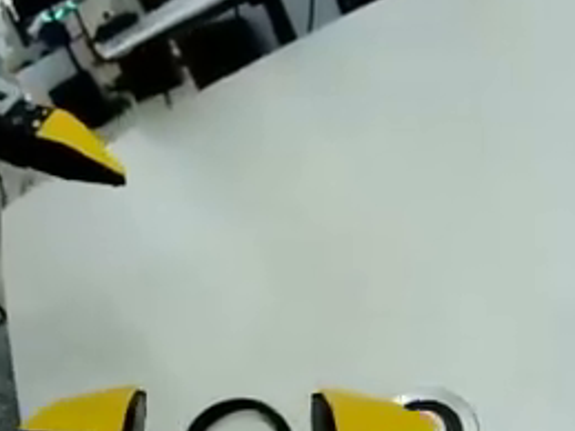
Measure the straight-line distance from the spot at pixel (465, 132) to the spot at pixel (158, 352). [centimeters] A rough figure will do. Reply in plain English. It's about 25 centimeters.
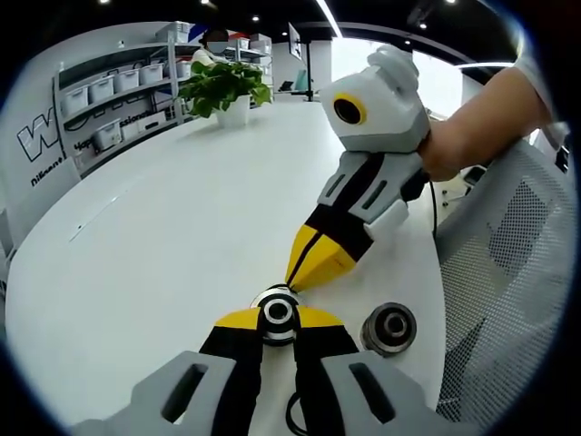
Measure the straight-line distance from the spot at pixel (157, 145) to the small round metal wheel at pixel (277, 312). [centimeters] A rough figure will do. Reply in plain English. It's about 81 centimeters.
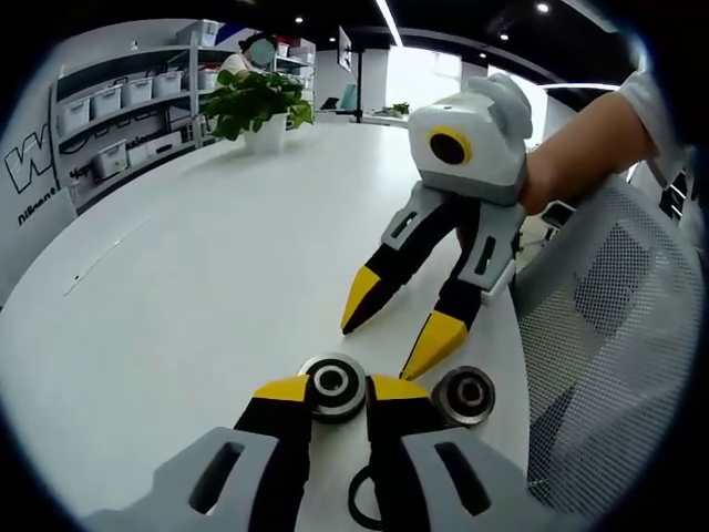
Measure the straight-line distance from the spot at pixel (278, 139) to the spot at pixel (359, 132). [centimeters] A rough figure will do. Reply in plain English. It's about 57 centimeters.
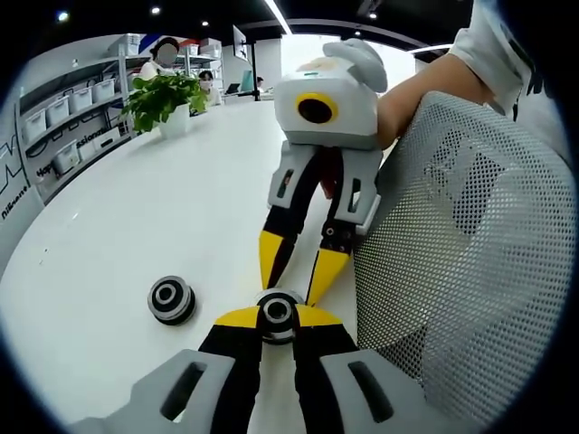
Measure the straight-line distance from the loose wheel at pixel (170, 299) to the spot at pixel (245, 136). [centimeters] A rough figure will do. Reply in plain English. It's about 50 centimeters.
